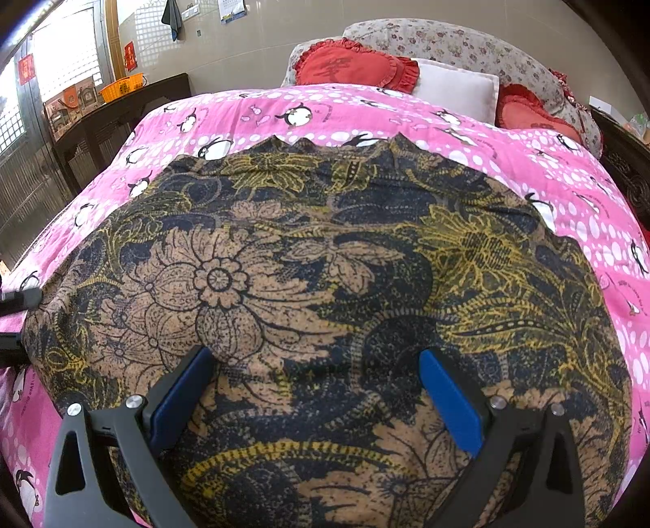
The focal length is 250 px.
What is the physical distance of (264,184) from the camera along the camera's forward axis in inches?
7.06

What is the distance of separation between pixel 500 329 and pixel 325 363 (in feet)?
0.28

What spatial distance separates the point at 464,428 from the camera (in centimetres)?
6.0

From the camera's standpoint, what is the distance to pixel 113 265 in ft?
0.45

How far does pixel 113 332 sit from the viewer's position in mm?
105

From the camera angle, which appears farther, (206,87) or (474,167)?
(206,87)

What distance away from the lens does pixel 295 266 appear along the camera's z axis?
0.396 ft

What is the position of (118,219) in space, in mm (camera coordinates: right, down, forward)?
(-172, -51, 166)

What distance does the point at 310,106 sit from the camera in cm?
25.2

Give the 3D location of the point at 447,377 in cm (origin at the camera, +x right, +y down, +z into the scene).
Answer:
(4.9, 3.7, 7.7)

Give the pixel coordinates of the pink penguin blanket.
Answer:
(528,163)

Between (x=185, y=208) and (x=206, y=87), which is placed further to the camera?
(x=206, y=87)

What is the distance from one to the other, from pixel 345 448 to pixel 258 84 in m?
1.56

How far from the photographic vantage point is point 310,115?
0.795ft

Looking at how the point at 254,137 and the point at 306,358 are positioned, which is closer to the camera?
the point at 306,358

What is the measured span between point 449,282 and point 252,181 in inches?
6.21

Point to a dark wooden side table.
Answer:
[122,110]

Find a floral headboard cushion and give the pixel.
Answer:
[467, 45]

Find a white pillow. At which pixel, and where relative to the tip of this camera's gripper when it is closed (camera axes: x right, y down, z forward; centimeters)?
(455, 87), offset (40.0, -57.3, 33.7)

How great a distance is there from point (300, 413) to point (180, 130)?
397 millimetres

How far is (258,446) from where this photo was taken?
0.08m
